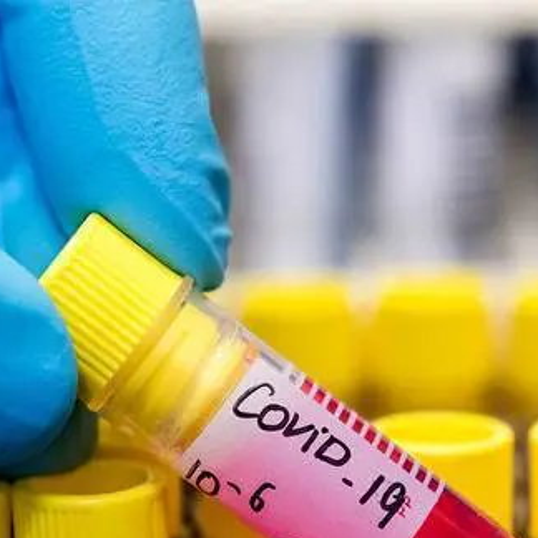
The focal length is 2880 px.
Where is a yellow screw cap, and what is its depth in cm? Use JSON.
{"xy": [110, 301], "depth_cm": 22.0}
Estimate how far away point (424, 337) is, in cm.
27.3
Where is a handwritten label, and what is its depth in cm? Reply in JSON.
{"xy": [311, 477], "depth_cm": 22.1}
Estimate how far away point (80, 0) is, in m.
0.231
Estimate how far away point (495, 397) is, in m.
0.279
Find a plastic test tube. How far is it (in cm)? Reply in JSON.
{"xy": [286, 454], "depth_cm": 22.0}
